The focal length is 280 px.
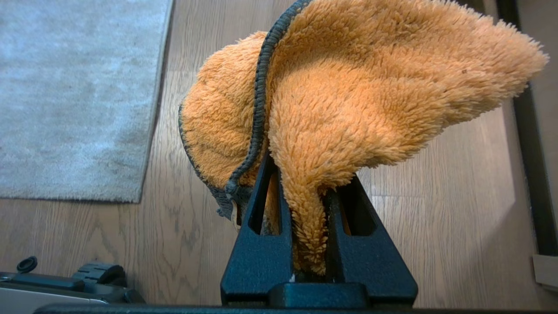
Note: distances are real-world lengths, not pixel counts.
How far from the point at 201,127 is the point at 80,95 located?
2.355 feet

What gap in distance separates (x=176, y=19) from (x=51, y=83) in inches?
13.60

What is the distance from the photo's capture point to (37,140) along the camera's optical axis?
64.6cm

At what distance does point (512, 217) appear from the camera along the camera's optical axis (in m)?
0.622

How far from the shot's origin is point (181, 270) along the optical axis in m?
0.597

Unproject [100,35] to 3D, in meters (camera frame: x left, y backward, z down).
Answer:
(0.459, -0.712, -0.309)

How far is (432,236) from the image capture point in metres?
0.623

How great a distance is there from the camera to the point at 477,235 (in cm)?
61.8

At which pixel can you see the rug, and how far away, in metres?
[78,96], 0.674 metres

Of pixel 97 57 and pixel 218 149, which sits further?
pixel 97 57

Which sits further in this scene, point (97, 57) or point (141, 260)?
point (97, 57)

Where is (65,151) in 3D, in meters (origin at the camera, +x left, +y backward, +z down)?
(0.493, -0.640, -0.011)

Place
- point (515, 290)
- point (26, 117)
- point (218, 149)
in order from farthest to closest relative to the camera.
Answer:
point (26, 117), point (515, 290), point (218, 149)

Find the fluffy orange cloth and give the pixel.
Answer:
(349, 96)

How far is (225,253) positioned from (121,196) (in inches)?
10.21

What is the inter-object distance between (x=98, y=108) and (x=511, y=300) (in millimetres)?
1021

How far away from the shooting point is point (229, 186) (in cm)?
12.6

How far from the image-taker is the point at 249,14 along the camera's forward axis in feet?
2.457

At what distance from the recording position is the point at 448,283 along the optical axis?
23.69 inches
